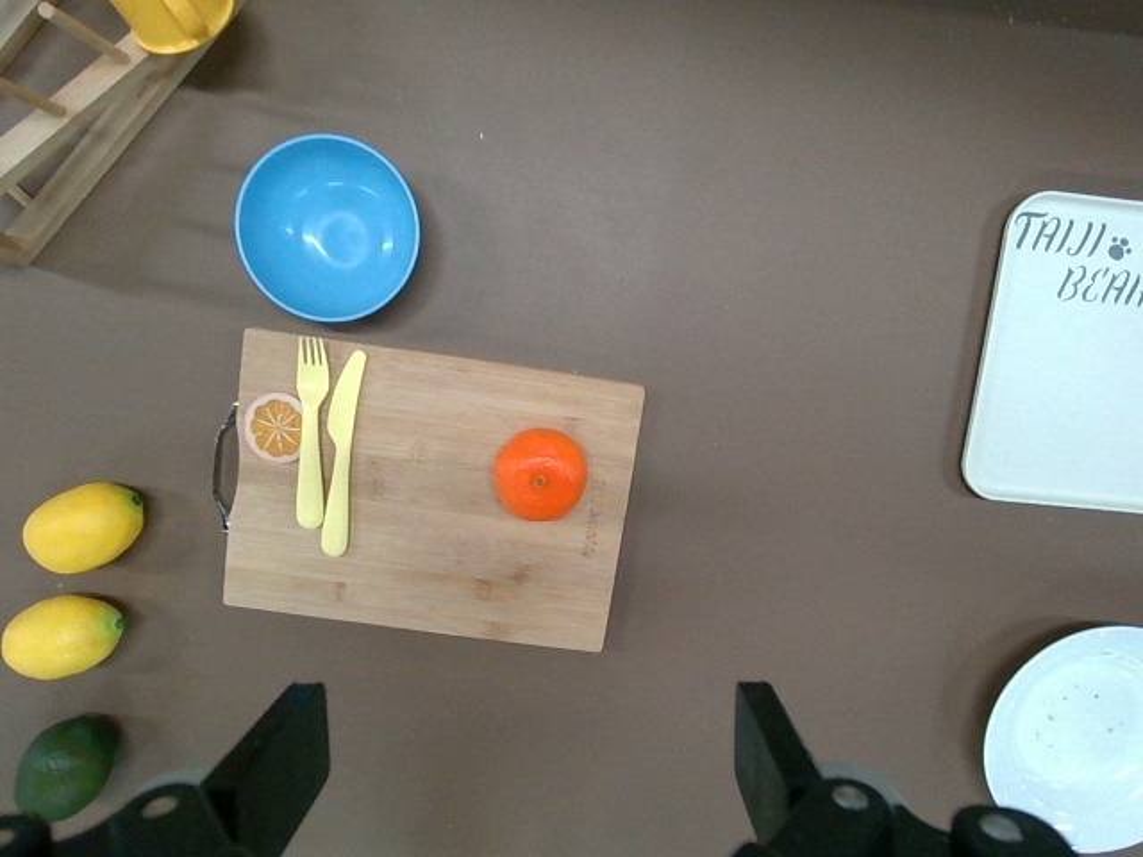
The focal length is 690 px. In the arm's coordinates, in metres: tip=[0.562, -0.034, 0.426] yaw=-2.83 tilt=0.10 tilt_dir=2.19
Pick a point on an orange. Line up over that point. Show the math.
Orange: at (540, 475)
Where the gripper would land: (549, 420)
Error right in the image ~ -0.008 m
Error up in the image ~ -0.033 m
Image right, in the arm's axes = (cos(yaw), sin(yaw)) = (cos(-2.83), sin(-2.83)) = (-0.952, -0.307)
Image up, in the arm's axes = (-sin(yaw), cos(yaw)) = (0.307, -0.952)
Move = error right * image right + error up * image up = -0.008 * (-0.952, -0.307) + (-0.033) * (0.307, -0.952) = (-0.003, 0.034) m
New position = tip + move = (0.562, -0.034) + (-0.003, 0.034) = (0.559, 0.000) m
Length of the move = sqrt((-0.003)**2 + 0.034**2) = 0.034 m
Lined up before moving (within 0.02 m)? 0.034 >= 0.02, so no
